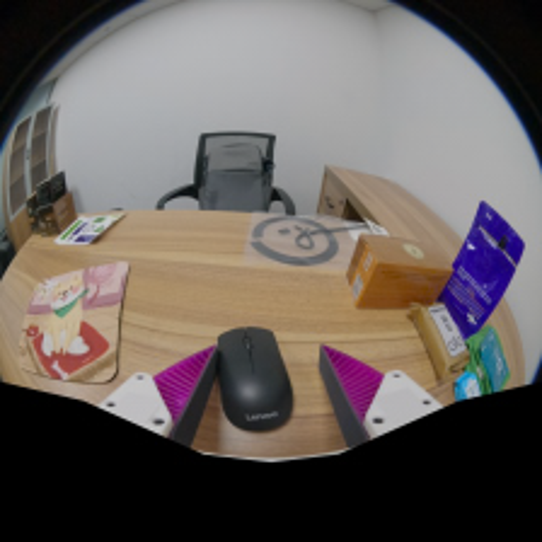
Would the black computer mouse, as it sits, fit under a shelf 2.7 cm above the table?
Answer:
No.
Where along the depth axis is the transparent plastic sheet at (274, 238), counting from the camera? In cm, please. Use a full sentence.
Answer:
The camera is separated from the transparent plastic sheet at (274, 238) by 37.1 cm.
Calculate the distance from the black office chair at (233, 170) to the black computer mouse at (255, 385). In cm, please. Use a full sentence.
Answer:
distance from the black office chair at (233, 170) to the black computer mouse at (255, 385) is roughly 97.7 cm
